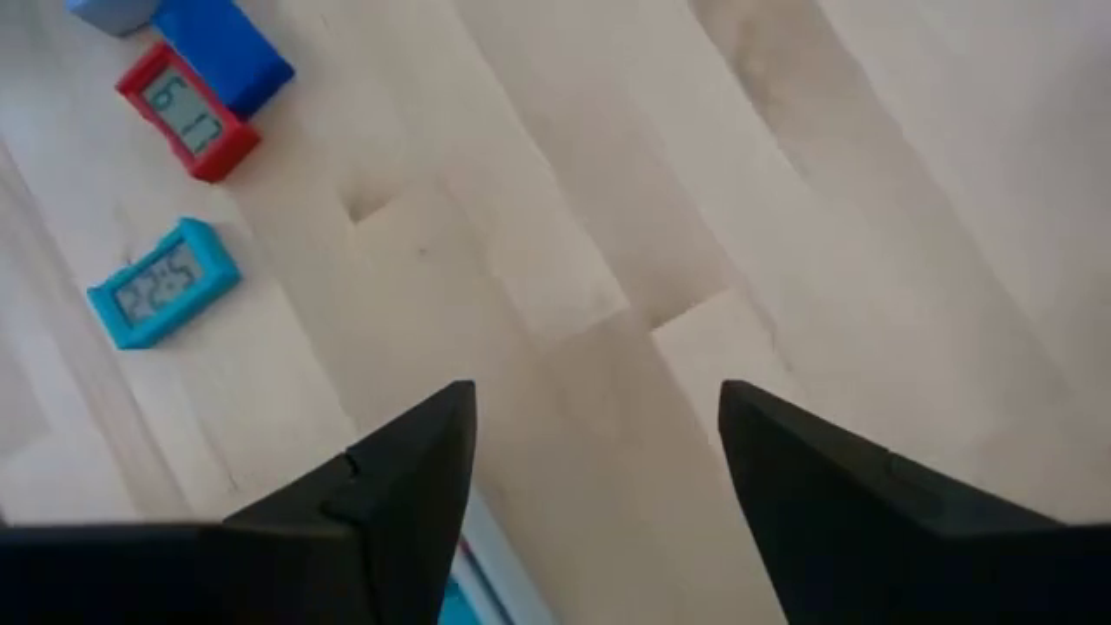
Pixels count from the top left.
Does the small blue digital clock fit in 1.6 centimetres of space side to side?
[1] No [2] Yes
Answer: [1] No
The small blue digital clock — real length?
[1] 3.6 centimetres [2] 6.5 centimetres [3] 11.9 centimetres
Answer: [2] 6.5 centimetres
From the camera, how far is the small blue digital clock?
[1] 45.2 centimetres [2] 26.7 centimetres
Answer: [2] 26.7 centimetres
